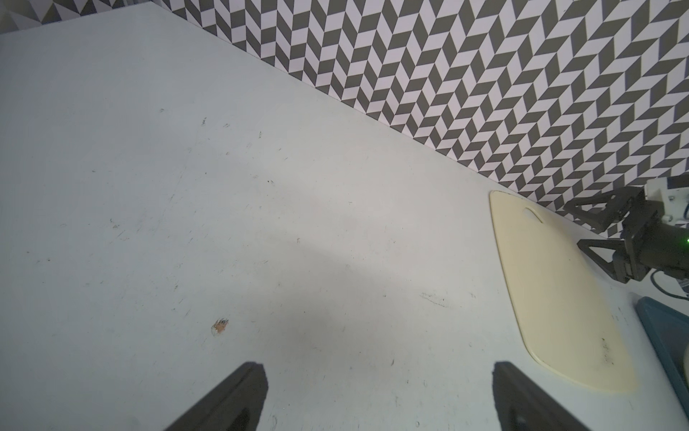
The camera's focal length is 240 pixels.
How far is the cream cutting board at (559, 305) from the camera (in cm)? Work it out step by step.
Real size ≈ 32.3 cm
Edges: (518, 198), (591, 388)
Size in pixels = √((591 - 518)² + (388 - 198)²) = 204 px
Distance from the camera = focal length × real size / size in pixels = 240 × 32.3 / 204 = 38.0 cm
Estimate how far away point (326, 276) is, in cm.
24.3
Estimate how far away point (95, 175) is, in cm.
21.6
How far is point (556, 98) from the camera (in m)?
0.395
